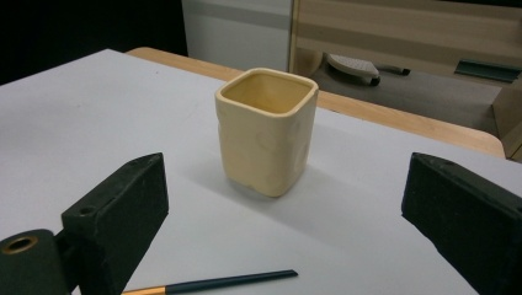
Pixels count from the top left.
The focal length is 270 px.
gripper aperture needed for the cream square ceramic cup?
9.2 centimetres
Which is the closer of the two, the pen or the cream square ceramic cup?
The pen
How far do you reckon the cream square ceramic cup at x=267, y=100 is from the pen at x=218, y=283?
18.9 centimetres
